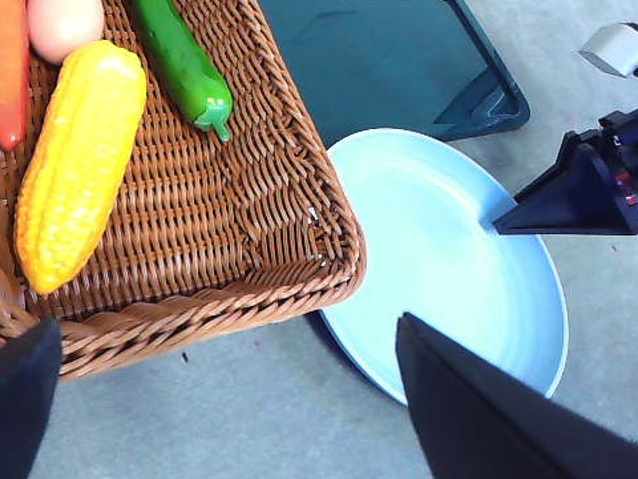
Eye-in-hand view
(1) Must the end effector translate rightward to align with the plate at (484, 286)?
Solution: Yes.
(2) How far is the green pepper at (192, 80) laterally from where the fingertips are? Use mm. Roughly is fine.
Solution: Maybe 24 millimetres to the left.
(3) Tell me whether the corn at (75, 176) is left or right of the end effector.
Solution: It's left for the corn at (75, 176).
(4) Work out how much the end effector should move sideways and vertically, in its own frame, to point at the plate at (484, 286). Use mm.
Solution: Move the gripper 176 millimetres to the right and 142 millimetres down.
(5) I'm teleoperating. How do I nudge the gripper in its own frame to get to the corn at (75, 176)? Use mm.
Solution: The TCP reaches the corn at (75, 176) after a tool-frame translation of 73 millimetres to the left, 23 millimetres down and 159 millimetres forward.
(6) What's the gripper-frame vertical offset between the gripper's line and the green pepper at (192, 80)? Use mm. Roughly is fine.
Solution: Estimate: 5 millimetres up.
